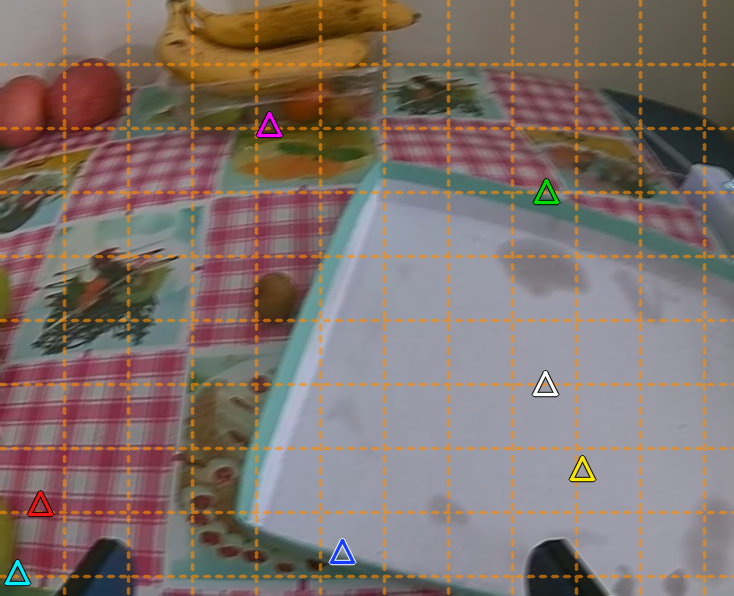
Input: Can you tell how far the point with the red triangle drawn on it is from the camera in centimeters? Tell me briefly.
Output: The depth is 19.2 cm.
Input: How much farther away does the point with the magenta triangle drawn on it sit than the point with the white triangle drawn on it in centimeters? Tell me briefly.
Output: About 17.2 cm.
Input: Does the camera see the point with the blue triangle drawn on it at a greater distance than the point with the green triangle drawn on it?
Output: no
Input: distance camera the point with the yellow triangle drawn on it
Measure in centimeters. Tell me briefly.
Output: Roughly 21.2 cm from the viewpoint.
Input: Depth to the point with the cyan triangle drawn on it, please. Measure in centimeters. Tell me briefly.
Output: It's 16.7 cm away.
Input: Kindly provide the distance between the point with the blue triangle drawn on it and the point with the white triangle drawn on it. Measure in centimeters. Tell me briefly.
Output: approx 13.1 cm
